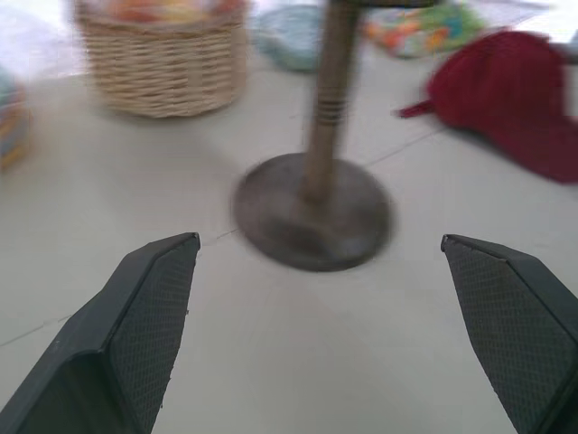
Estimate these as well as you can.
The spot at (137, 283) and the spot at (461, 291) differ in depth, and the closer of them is the spot at (137, 283).
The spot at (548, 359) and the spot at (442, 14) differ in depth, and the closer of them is the spot at (548, 359).
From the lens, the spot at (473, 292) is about 8.8 centimetres away.
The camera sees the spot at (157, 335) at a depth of 7.2 centimetres.
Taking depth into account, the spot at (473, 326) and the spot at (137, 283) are 7.9 centimetres apart.
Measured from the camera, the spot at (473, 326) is 8.8 centimetres away.
